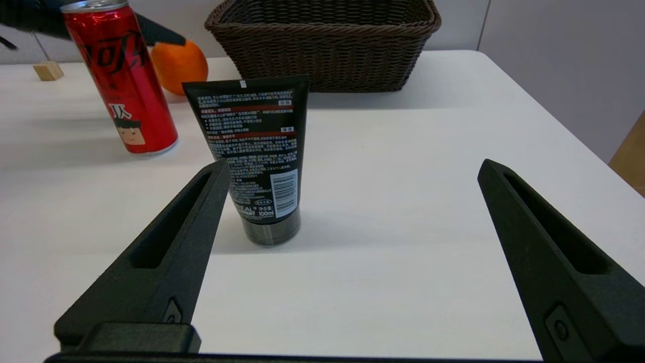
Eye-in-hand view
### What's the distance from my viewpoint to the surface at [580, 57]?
58.5 centimetres

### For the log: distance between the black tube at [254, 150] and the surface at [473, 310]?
19.9 centimetres

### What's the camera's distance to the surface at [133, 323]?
6.5 centimetres

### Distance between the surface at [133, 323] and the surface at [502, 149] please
42.6 centimetres

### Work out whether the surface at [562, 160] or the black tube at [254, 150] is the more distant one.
The surface at [562, 160]

